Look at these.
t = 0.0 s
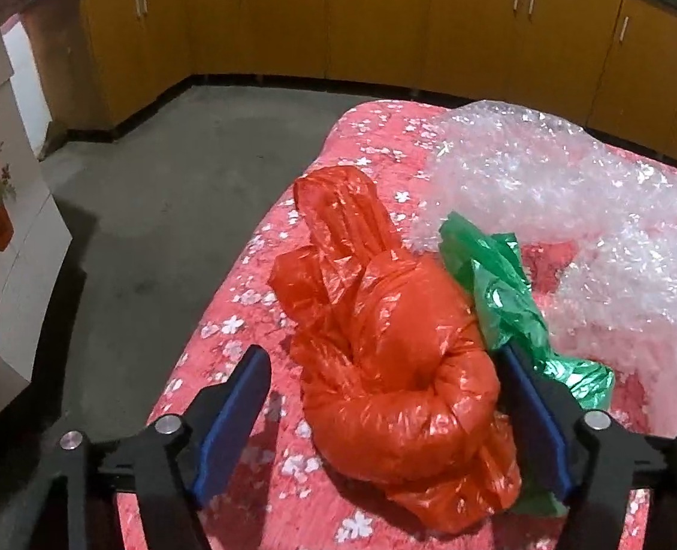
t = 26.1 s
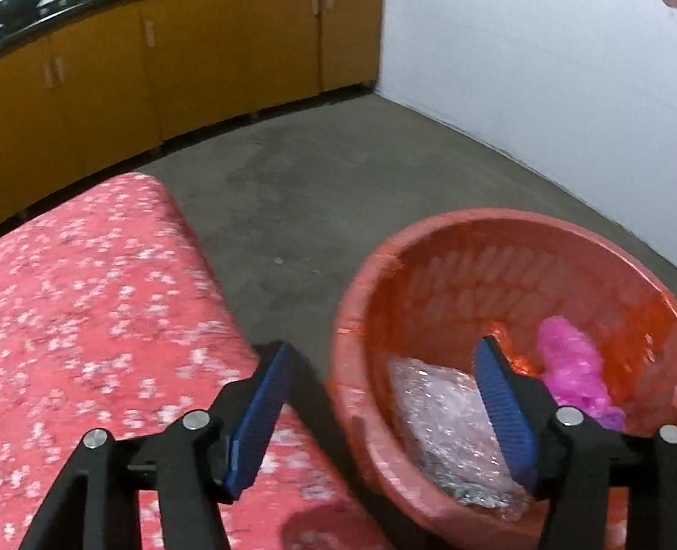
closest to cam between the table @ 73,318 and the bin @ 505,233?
the table
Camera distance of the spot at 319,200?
1164 millimeters
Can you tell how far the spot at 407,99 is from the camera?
1678 millimeters
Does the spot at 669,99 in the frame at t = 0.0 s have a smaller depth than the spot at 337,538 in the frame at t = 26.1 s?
no
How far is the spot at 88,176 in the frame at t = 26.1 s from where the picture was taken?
1264 millimeters
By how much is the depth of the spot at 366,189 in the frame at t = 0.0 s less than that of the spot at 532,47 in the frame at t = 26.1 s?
863 millimeters
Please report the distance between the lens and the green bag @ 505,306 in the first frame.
97 millimeters
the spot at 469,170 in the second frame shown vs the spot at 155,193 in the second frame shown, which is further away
the spot at 469,170 in the second frame shown
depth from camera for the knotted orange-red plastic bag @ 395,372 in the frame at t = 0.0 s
94 millimeters
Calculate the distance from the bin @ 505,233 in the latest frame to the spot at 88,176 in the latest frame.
1596 millimeters
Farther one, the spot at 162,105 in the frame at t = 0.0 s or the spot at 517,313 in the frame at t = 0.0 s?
the spot at 162,105 in the frame at t = 0.0 s
